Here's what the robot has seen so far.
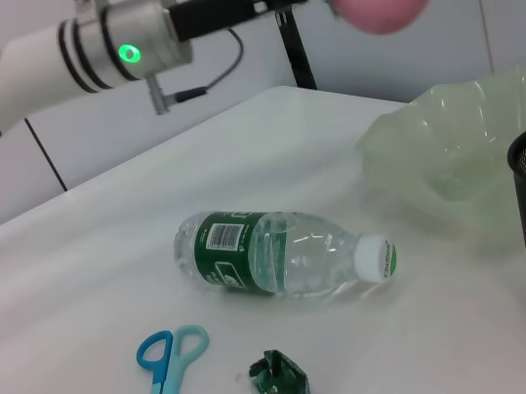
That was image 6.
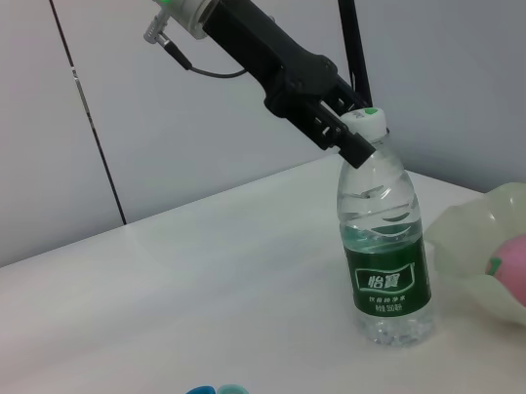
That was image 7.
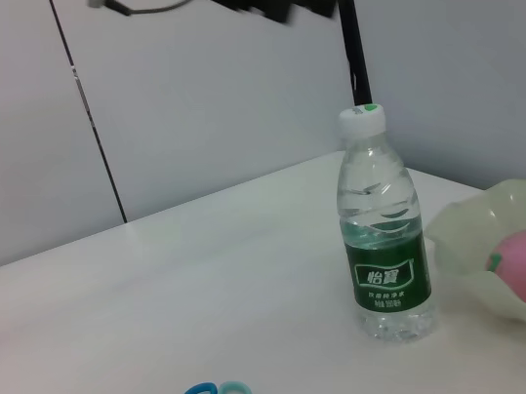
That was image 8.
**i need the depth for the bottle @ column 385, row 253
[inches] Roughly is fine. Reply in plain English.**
Around 17 in.

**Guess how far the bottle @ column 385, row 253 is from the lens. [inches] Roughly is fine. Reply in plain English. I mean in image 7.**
Estimated at 17 in.

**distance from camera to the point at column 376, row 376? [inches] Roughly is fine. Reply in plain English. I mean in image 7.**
Roughly 17 in.

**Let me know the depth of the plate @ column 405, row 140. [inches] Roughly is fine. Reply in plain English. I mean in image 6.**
I'd estimate 21 in.

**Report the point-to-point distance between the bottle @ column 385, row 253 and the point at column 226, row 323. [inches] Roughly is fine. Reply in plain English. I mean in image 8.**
Close to 7 in.

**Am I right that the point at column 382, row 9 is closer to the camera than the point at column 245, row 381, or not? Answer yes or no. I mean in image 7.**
no

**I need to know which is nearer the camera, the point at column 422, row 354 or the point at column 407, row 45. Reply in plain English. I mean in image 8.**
Looks like the point at column 422, row 354.

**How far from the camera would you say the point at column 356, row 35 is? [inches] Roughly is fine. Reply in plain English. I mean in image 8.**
Roughly 35 in from the viewpoint.

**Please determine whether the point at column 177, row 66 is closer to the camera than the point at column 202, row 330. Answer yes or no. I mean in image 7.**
no

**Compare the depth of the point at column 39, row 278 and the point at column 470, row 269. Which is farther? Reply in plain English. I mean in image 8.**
The point at column 39, row 278, by depth.

